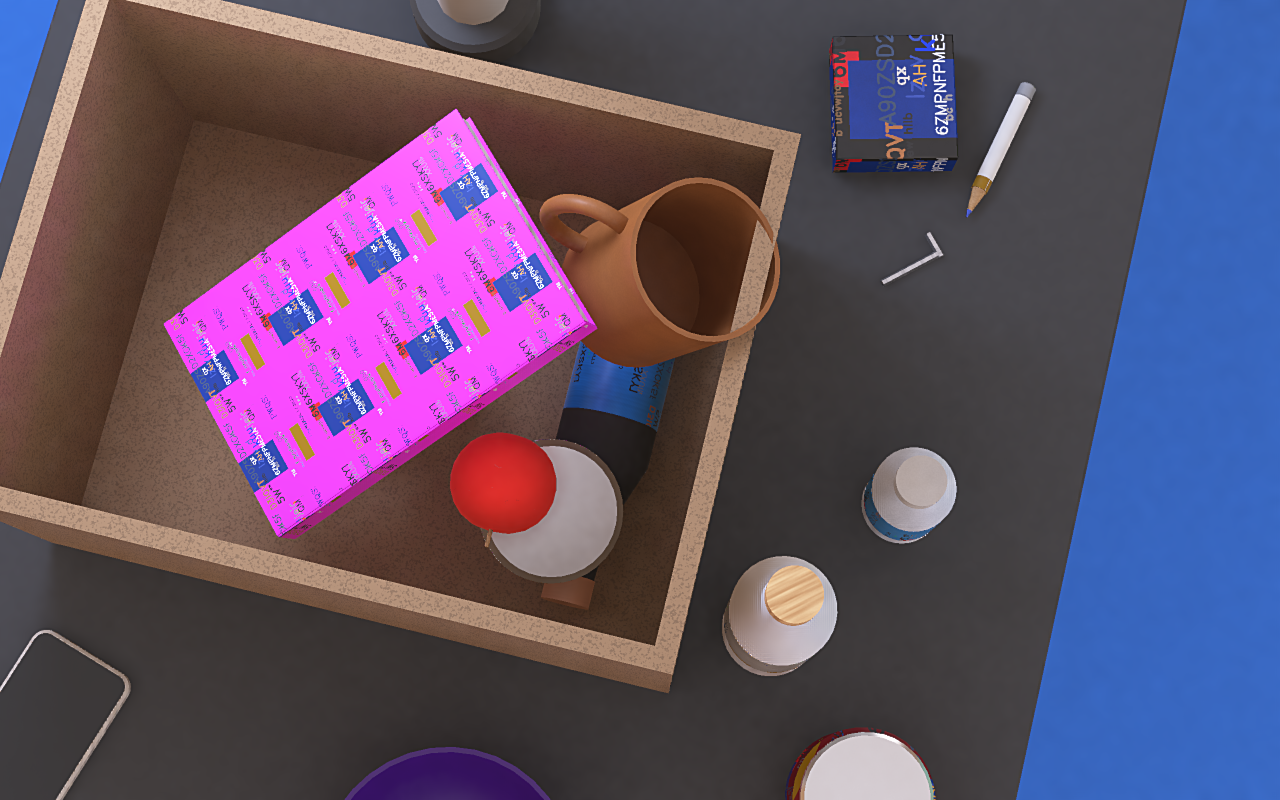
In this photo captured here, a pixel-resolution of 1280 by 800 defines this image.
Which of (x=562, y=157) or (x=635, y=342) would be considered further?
(x=562, y=157)

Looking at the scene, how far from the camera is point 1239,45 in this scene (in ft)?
7.43

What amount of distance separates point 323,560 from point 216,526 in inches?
2.81

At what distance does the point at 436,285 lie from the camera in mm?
1136

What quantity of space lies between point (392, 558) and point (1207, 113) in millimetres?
1275

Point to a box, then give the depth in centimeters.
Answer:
(893, 103), 133.9 centimeters

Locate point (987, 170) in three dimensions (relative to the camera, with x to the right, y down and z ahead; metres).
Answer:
(0.224, -0.148, 1.352)

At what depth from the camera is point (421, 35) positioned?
4.501ft

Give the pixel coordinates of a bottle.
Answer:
(908,495)

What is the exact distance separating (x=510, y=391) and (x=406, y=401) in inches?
8.11

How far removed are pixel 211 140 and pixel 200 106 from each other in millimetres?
38

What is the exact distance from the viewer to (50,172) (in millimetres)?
1137

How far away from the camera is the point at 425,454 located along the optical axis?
4.354ft

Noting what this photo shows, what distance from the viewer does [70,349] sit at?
123.0 centimetres

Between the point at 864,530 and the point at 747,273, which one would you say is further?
the point at 864,530

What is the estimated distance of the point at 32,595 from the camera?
1315 mm

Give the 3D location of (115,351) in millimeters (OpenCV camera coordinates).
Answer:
(-330, -31, 1318)

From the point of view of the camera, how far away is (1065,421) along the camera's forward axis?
1332 millimetres

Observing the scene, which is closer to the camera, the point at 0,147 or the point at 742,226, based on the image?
the point at 742,226
